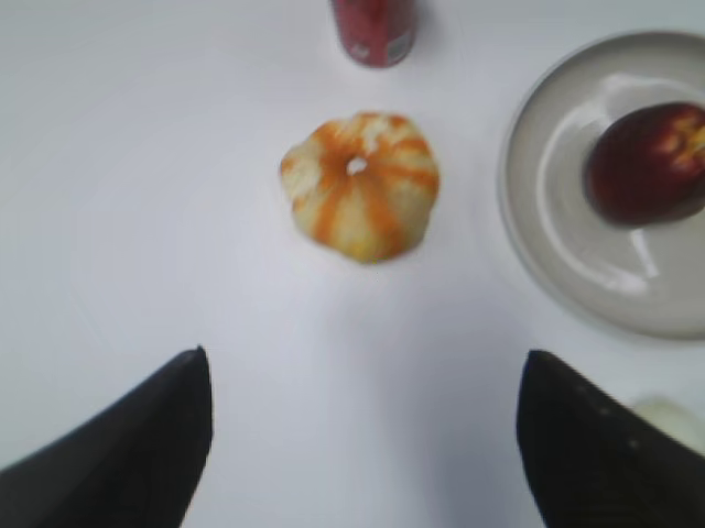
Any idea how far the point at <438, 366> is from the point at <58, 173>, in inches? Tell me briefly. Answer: Roughly 11.3 inches.
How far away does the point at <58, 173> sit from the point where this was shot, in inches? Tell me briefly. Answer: 14.7 inches, roughly.
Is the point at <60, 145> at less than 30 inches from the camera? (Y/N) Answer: Y
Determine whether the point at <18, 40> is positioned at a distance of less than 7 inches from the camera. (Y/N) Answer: N
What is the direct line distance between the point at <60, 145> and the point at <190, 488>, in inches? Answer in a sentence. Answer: The distance is about 13.2 inches.
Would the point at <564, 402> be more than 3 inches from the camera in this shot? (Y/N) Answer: Y
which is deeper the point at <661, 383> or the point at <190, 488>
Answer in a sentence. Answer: The point at <661, 383> is more distant.
